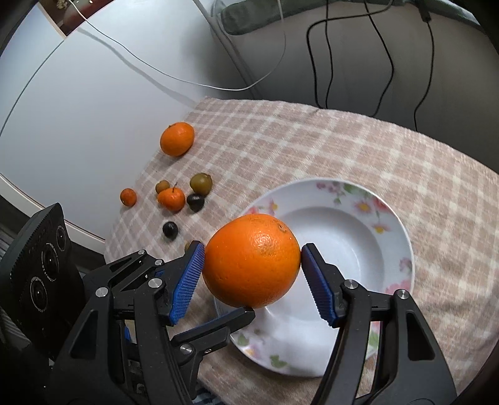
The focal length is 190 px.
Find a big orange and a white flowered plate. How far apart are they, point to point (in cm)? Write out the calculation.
Big orange: at (249, 259), depth ≈ 10.1 cm
White flowered plate: at (393, 218), depth ≈ 12.9 cm
Gap in the image plane ≈ 12.2 cm
Depth gap = 12.9 - 10.1 = 2.8 cm
Straight-line distance = sqrt(gap in the image plane^2 + depth gap^2) = sqrt(12.2^2 + 2.8^2) = 12.5 cm
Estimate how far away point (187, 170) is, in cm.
32.7
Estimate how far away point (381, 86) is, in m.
0.262
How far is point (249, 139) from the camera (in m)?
0.295
